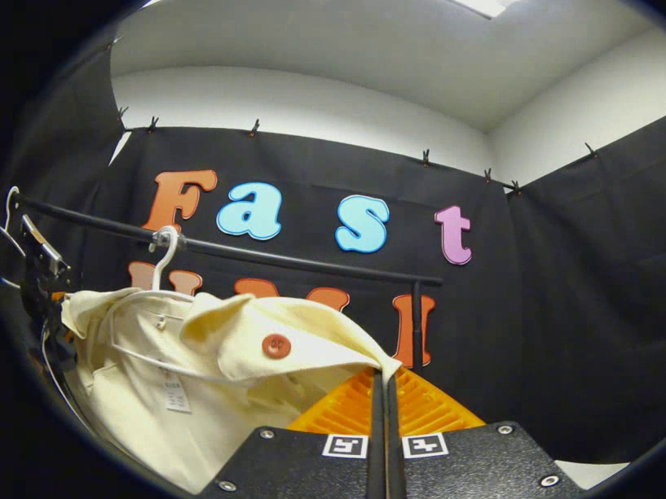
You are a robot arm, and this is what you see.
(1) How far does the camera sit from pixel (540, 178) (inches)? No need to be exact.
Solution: 44 inches
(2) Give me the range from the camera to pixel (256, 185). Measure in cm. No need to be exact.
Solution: 97 centimeters
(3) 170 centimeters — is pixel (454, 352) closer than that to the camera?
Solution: Yes
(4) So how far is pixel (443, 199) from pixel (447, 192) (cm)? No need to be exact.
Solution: 7 centimeters
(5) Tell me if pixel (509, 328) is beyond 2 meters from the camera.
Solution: No
